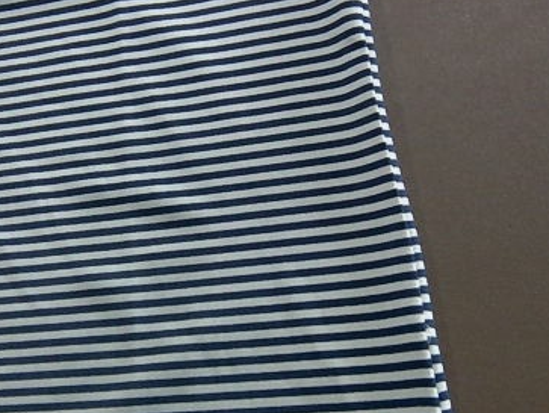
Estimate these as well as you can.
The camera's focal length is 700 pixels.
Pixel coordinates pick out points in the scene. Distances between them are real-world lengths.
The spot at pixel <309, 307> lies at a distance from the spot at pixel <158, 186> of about 8.1 centimetres.
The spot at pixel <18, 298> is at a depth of 28.7 centimetres.
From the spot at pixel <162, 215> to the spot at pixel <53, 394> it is 8.2 centimetres.
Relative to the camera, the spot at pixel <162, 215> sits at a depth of 28.5 centimetres.
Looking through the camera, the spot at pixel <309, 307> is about 26.5 centimetres away.
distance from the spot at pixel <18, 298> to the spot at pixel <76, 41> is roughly 11.7 centimetres
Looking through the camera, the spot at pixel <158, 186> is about 28.9 centimetres away.
